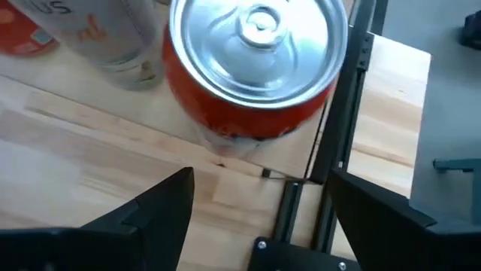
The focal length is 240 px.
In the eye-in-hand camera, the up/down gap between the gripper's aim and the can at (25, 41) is 0.06 m up.
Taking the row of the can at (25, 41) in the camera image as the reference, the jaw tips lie below it.
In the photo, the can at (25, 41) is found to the left of the gripper.
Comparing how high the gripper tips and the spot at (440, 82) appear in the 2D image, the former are lower.
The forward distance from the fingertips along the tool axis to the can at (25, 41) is 0.08 m.
